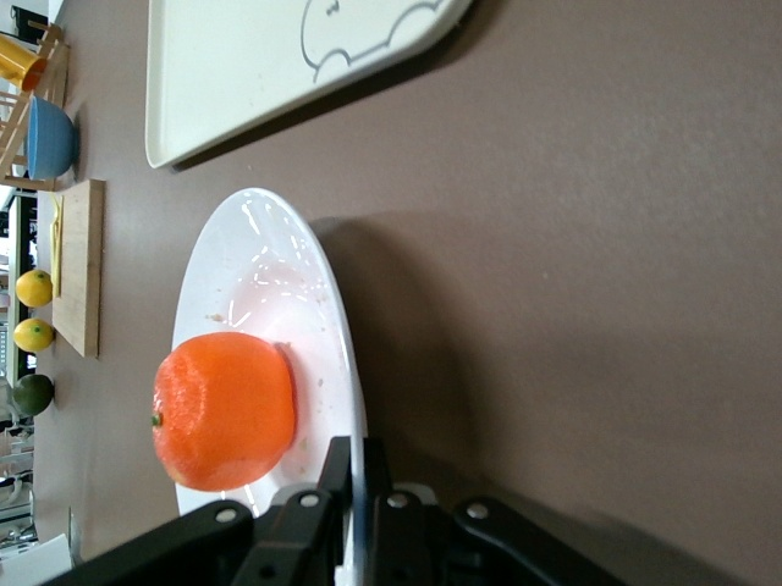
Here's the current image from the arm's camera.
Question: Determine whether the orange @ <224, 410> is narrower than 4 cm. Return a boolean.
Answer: False

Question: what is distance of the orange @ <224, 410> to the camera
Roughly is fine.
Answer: Roughly 20 cm from the viewpoint.

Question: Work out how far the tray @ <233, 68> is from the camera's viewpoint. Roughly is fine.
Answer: Estimated at 31 cm.

